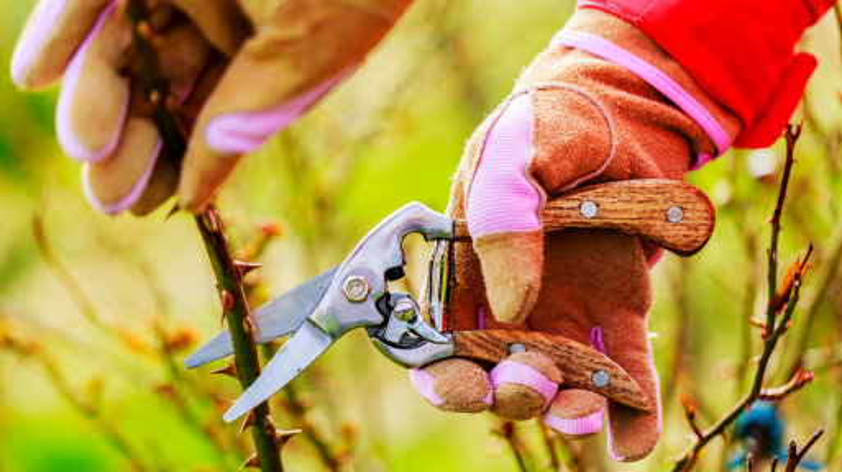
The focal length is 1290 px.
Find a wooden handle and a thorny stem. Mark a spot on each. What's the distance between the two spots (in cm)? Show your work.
Wooden handle: pixel (634, 212), depth: about 48.5 cm
Thorny stem: pixel (777, 222), depth: about 53.1 cm
Gap across the image: about 6.6 cm
Depth gap = 53.1 - 48.5 = 4.6 cm
Total distance = sqrt(gap across the image^2 + depth gap^2) = sqrt(6.6^2 + 4.6^2) = 8.0 cm
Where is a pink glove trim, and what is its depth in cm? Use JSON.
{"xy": [654, 81], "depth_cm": 50.4}
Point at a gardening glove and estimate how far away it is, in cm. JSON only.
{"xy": [568, 266], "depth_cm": 50.3}
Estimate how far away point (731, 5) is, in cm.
51.0
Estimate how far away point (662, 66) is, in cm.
50.7
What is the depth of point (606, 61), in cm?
50.4
